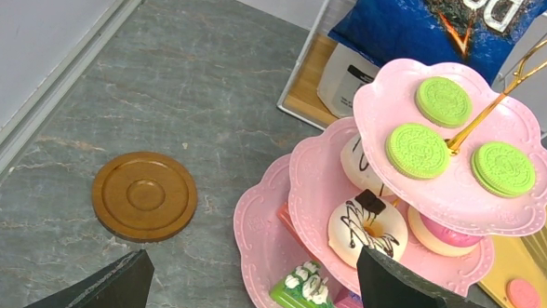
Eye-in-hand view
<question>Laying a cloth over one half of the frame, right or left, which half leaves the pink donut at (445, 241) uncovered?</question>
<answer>Left.</answer>
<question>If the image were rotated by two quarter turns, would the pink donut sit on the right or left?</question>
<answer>Left.</answer>
